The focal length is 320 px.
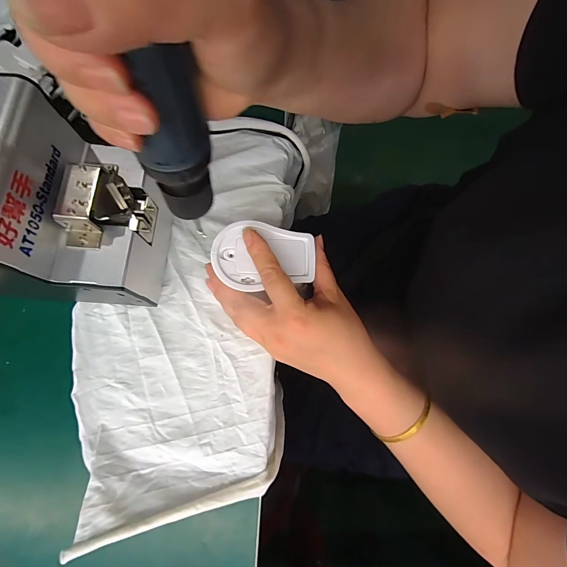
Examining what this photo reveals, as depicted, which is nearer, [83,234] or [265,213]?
[83,234]

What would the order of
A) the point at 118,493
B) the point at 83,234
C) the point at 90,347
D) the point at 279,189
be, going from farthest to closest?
1. the point at 279,189
2. the point at 90,347
3. the point at 118,493
4. the point at 83,234

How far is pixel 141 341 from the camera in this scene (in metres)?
0.308

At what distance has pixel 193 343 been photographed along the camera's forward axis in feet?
1.013

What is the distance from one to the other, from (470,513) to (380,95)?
0.354 m

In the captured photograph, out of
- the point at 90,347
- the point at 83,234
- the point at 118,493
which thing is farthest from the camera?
the point at 90,347

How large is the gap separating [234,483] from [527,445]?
0.720 feet

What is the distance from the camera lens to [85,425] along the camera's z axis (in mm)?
286

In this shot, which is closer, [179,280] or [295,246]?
[295,246]

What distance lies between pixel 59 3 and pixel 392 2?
0.796 feet

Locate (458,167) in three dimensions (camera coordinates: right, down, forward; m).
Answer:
(0.567, -0.379, 1.056)

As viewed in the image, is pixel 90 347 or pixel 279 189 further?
pixel 279 189

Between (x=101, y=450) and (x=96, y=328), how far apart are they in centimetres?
10.8

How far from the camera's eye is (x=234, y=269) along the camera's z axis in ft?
0.902

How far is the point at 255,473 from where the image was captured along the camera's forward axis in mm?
285

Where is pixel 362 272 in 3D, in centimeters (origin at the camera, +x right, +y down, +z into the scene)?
(10.4, -1.5, 43.1)

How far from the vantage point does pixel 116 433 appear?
0.289 metres

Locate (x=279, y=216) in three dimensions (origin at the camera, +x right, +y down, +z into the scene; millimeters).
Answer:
(-4, -72, 344)

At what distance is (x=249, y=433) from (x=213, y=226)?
0.203 m

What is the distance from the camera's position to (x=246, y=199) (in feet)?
1.131

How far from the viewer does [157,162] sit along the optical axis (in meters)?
0.156

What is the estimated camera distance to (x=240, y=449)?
28.7cm

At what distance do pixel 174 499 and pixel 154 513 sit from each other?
0.018 metres
